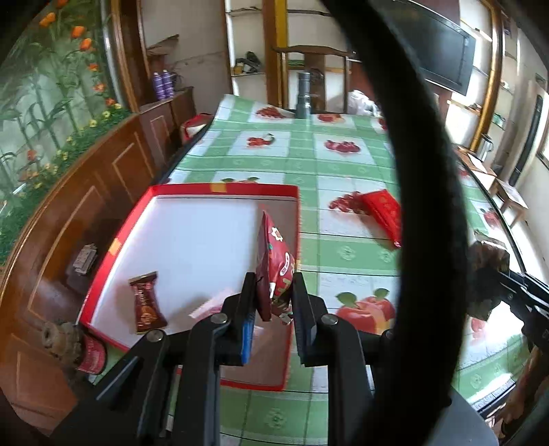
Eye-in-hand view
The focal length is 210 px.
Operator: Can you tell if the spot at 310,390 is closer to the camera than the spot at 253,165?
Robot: yes
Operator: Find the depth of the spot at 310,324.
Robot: About 7.6 cm.
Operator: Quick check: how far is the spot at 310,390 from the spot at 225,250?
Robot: Around 19.4 cm.
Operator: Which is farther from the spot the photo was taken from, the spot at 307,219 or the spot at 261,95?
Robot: The farther one is the spot at 261,95.
